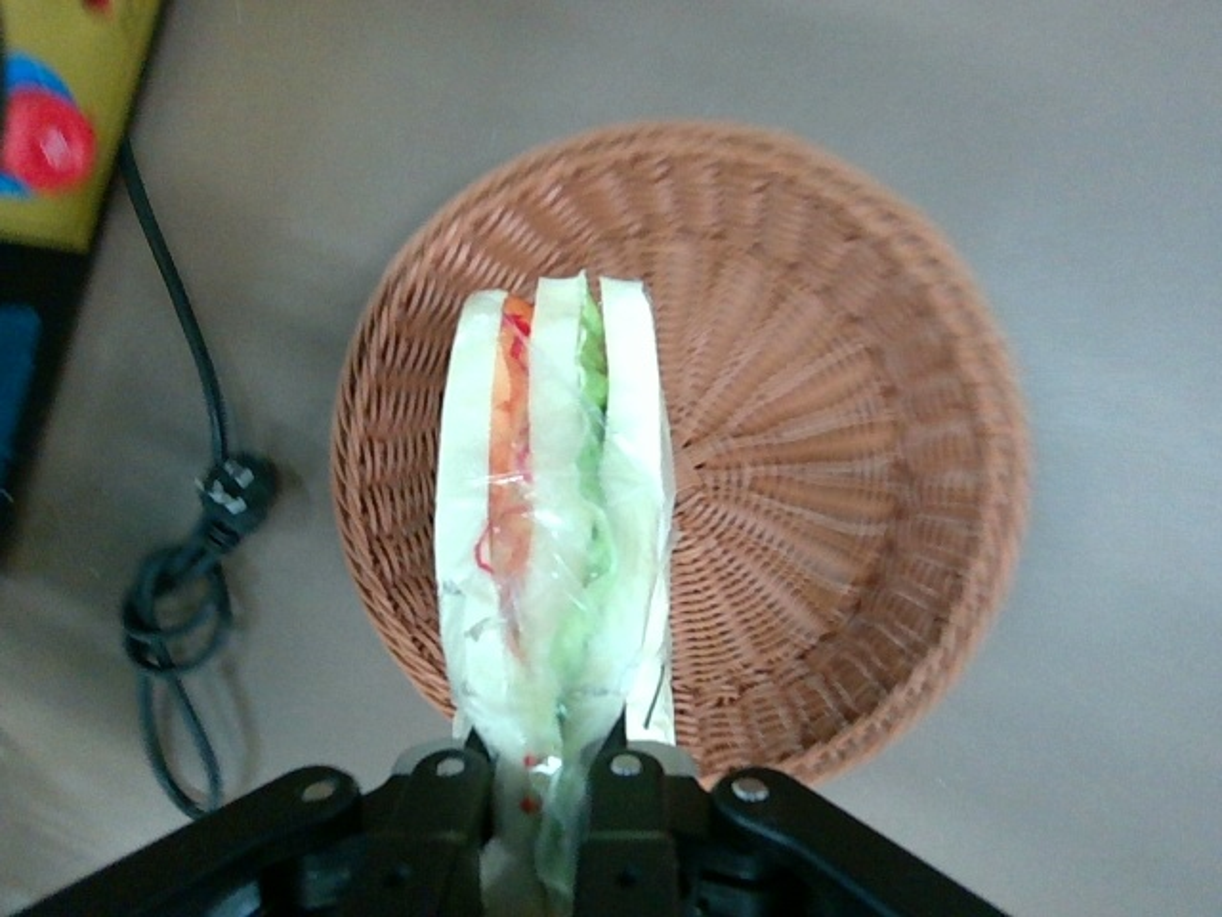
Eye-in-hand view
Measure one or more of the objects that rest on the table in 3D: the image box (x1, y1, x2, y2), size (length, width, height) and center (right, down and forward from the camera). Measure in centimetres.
1. black power cable: [118, 141, 277, 818]; [36.0, 9.5, 3.0]; [-22.5, 2.7, 39.7] cm

